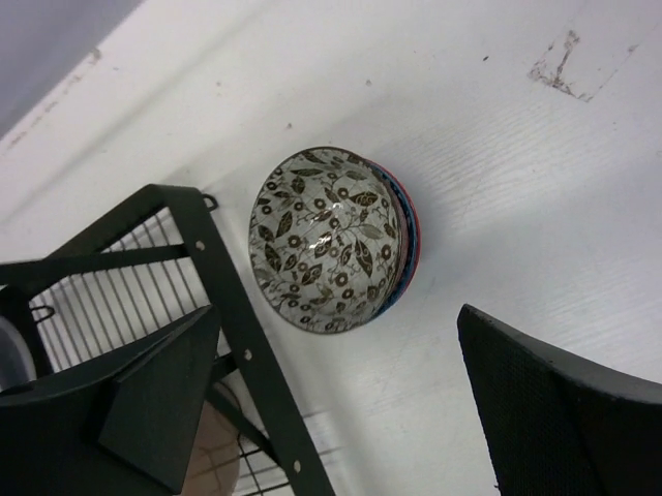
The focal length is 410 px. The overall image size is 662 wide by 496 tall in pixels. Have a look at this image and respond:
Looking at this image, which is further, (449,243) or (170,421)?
(449,243)

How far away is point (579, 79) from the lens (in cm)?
26.5

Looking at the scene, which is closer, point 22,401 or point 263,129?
point 22,401

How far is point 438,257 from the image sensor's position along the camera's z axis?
1.017ft

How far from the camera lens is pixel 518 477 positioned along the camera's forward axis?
101 millimetres

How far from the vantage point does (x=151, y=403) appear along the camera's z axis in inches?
3.93

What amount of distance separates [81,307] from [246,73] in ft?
1.03

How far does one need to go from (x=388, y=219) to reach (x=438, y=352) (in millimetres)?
121

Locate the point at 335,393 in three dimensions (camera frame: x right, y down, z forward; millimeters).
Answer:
(-3, 120, 353)

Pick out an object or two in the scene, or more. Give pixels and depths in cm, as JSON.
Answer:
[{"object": "rack post", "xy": [244, 354], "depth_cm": 31.8}, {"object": "bowl", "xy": [331, 243], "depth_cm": 30.0}]

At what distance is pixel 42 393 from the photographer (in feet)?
0.24

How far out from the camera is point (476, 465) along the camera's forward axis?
316 millimetres

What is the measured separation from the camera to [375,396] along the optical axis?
0.34 metres

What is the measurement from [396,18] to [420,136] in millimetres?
91

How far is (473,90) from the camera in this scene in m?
0.29

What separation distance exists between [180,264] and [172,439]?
30.5 centimetres

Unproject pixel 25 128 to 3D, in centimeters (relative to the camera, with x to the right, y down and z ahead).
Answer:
(-35.7, -14.3, 45.7)
